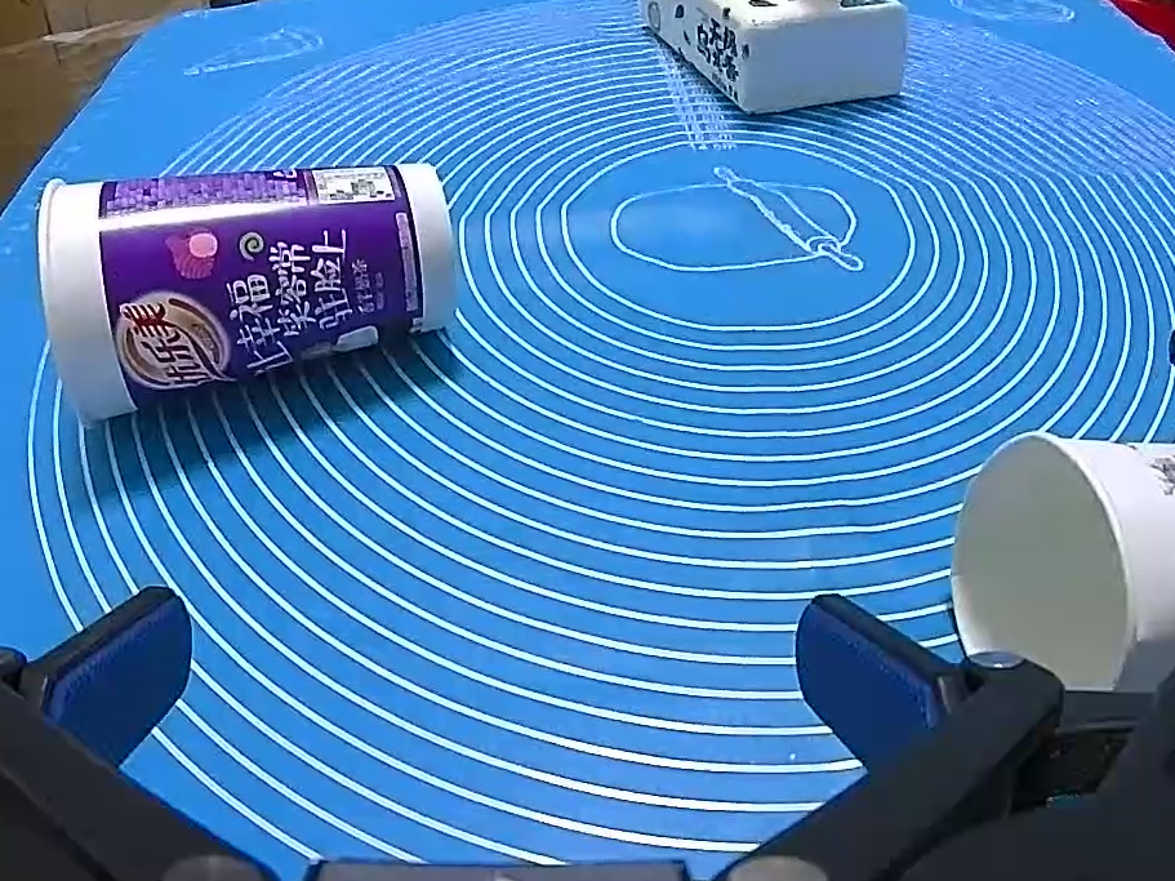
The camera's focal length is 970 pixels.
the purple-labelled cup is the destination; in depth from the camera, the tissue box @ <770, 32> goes closer
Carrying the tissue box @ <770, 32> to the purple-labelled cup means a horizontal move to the left in the frame.
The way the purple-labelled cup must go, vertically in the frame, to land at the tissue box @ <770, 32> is up.
